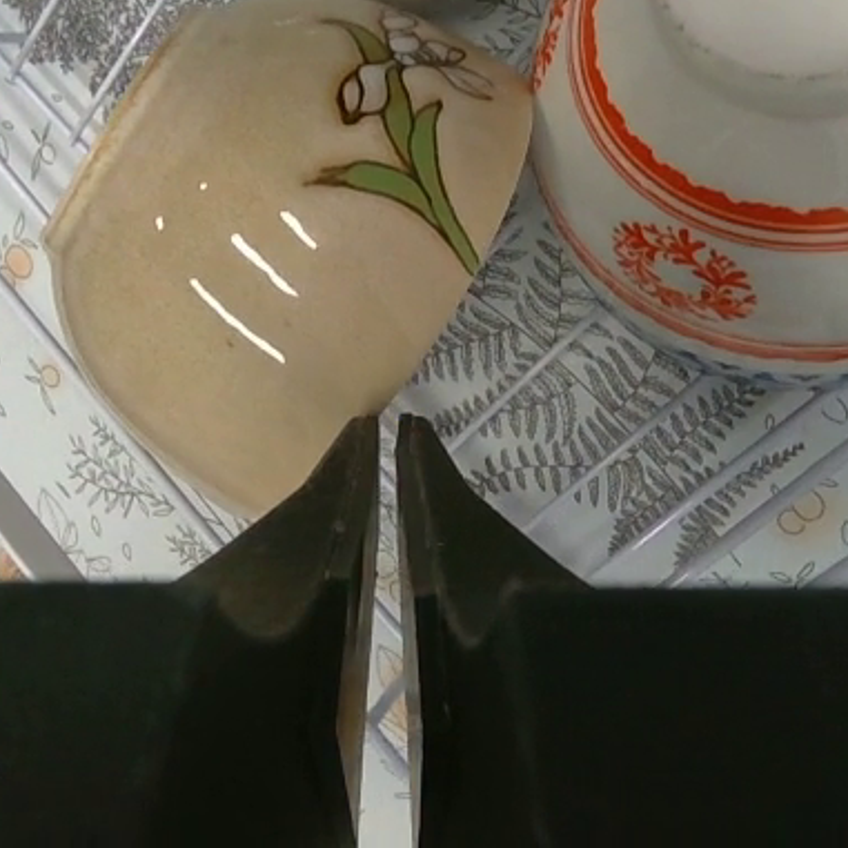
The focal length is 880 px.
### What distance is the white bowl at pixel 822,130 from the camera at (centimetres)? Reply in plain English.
I'd estimate 13.0 cm.

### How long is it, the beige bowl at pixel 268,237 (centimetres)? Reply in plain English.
Approximately 9.5 cm.

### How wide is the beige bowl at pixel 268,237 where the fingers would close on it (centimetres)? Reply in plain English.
Somewhere near 6.8 cm.

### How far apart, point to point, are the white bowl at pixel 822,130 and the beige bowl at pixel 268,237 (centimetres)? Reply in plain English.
About 8.7 cm apart.

